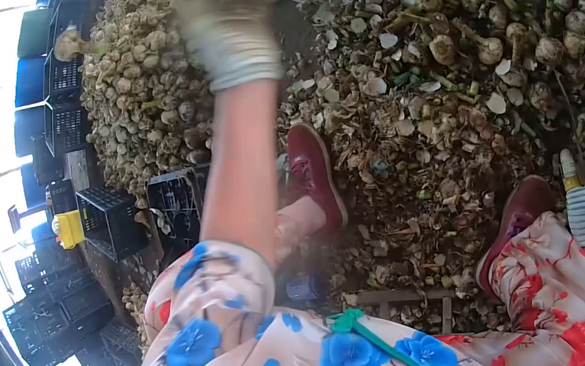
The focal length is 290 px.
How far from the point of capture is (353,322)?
0.213 meters

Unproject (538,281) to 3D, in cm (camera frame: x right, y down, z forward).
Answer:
(30.1, 11.3, 24.9)

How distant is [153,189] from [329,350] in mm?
756

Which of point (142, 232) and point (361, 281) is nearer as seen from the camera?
point (361, 281)

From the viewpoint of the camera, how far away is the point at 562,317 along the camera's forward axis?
153mm

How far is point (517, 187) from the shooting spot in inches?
16.25

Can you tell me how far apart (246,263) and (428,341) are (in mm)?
181

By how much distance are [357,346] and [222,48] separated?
29.2 centimetres

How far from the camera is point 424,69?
504 millimetres

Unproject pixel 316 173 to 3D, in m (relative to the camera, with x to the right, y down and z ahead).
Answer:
(0.048, -0.020, 0.587)

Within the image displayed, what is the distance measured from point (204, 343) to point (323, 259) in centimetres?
54.6

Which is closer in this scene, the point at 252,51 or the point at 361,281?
the point at 252,51

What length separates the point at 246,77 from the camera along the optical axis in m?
0.288

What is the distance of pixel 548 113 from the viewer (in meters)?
0.379

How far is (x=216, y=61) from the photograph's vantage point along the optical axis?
0.881 feet

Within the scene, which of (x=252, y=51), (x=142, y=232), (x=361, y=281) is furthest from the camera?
(x=142, y=232)

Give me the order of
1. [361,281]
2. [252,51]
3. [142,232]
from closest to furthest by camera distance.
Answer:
[252,51]
[361,281]
[142,232]

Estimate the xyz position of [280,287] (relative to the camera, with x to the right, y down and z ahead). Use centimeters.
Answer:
(-3.4, 27.7, 74.8)

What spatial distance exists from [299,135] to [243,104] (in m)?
0.296

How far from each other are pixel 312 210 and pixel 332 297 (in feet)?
0.946

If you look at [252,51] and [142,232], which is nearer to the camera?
[252,51]

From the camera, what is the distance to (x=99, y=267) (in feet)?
7.122

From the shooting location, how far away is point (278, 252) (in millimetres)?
471
